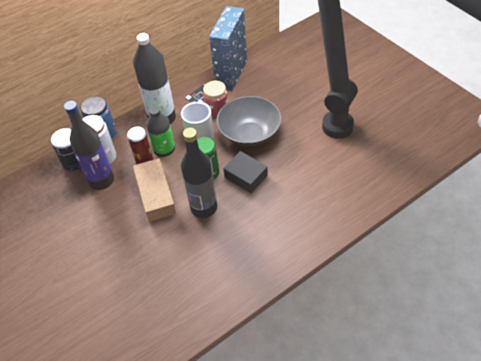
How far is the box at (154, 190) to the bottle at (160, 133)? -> about 0.6 ft
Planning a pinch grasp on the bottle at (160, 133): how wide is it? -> about 0.2 ft
